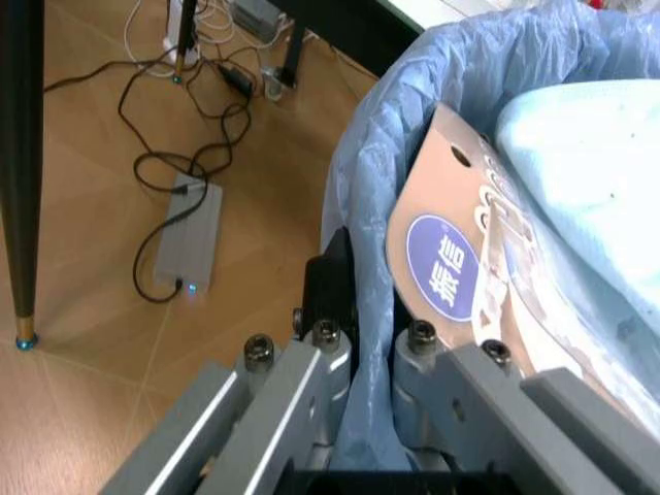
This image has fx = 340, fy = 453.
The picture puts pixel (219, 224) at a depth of ninety-nine centimetres.
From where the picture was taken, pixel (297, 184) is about one hundred twenty-one centimetres away.
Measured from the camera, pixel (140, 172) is ninety-four centimetres away.
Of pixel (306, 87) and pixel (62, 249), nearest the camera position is pixel (62, 249).
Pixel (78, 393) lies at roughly sixty-eight centimetres from the camera.
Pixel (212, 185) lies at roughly ninety-nine centimetres from the camera.
